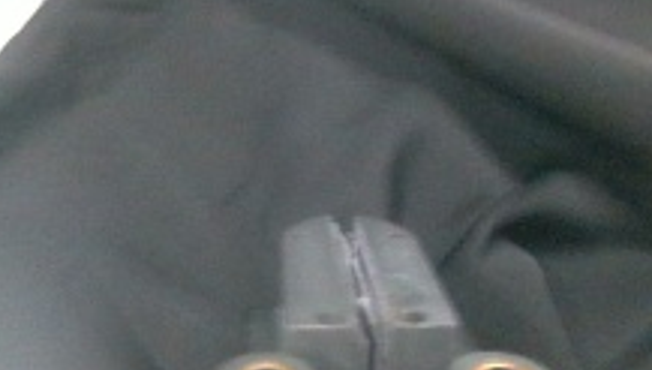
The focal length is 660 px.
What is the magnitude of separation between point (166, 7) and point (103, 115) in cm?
3.3

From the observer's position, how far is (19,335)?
0.123 metres

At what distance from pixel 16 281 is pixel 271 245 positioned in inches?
2.13

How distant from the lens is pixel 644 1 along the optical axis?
16.3 cm

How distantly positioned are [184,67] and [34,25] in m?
0.038

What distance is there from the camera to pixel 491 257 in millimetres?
129

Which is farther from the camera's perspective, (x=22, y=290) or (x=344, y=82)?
(x=344, y=82)

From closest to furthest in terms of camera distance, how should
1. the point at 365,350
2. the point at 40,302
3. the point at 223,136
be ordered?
the point at 365,350 → the point at 40,302 → the point at 223,136

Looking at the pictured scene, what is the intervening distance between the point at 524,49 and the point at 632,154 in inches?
1.24

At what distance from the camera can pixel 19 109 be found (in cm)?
15.5

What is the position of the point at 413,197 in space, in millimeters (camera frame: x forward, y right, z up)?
(145, 19, -3)

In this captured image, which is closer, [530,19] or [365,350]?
[365,350]

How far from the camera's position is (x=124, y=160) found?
155 mm

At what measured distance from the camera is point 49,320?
12.6cm

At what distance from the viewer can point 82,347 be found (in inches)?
4.81

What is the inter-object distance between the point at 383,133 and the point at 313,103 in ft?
0.066

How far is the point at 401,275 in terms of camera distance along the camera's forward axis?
3.42 inches

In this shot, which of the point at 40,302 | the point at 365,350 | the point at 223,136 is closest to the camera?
the point at 365,350

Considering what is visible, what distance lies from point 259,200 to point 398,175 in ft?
0.105

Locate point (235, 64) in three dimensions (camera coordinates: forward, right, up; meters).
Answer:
(0.167, -0.023, 0.030)

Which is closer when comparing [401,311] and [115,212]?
[401,311]

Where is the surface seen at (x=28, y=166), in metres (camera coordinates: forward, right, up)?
(0.150, -0.070, 0.004)

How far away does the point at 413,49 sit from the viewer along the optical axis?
0.160 m
